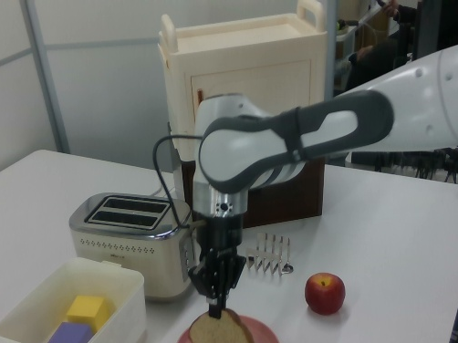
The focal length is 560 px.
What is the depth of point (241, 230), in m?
0.88
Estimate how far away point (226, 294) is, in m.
0.92
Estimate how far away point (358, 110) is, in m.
0.62
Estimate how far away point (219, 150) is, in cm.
71.0
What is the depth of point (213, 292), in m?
0.89
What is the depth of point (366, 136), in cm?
62.6
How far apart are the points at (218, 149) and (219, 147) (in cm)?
0.3
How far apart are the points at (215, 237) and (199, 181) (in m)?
0.09
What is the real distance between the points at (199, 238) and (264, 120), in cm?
26.0
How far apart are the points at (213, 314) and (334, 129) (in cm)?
39.8
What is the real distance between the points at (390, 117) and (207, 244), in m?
0.35
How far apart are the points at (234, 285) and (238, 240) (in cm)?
9.5
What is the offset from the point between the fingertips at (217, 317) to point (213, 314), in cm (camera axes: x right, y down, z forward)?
-0.8, -0.7, -1.7
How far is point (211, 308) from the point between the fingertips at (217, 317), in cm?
2.6
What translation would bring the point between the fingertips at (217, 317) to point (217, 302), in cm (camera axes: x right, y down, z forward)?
-0.1, -2.7, -1.8
